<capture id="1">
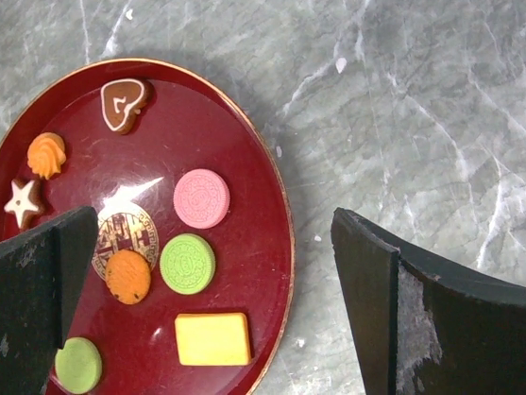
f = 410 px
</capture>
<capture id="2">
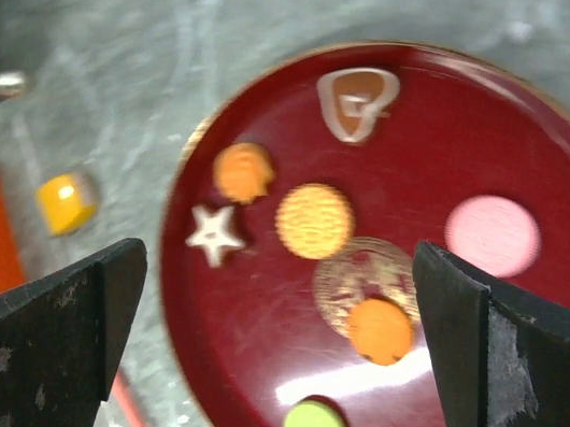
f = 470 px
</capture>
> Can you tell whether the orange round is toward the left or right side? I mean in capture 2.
right
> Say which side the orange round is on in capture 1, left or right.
left
